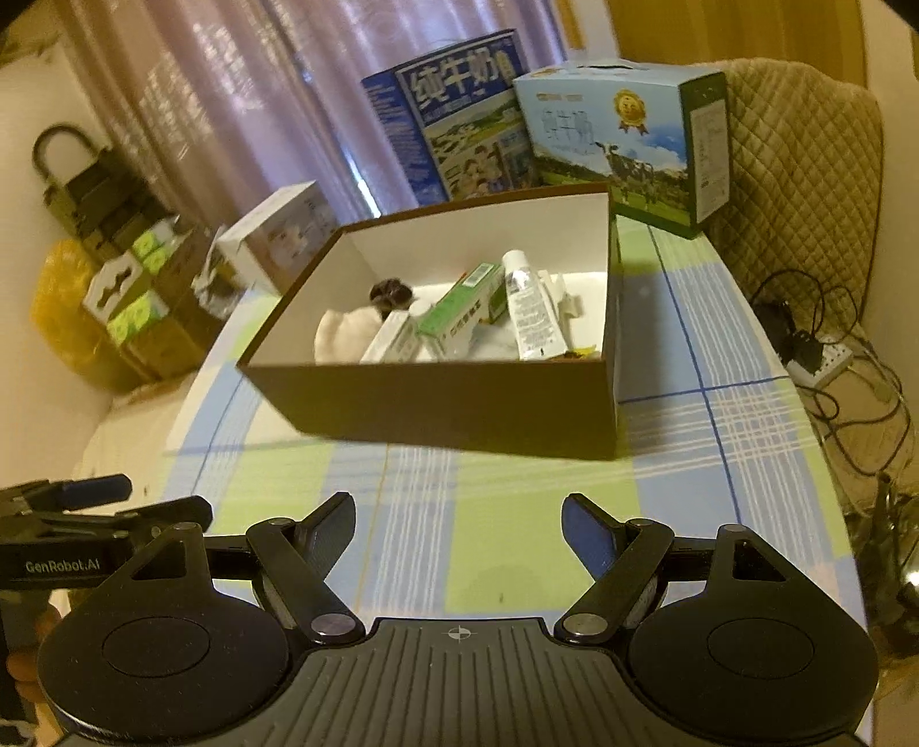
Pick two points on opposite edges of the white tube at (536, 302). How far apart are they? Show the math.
Physical span: about 4.8 cm
Edge pixels: (508, 310), (554, 298)
Apparent span = sqrt((554 - 508)^2 + (310 - 298)^2) = 48 px
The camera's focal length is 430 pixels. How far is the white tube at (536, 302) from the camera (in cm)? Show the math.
Distance from the camera = focal length * physical span / apparent span = 430 * 4.8 / 48 = 43.0 cm
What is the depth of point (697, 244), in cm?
45.1
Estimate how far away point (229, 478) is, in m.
0.466
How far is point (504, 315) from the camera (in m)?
0.474
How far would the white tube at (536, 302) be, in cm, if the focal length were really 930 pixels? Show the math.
Distance from the camera = focal length * physical span / apparent span = 930 * 4.8 / 48 = 93.0 cm
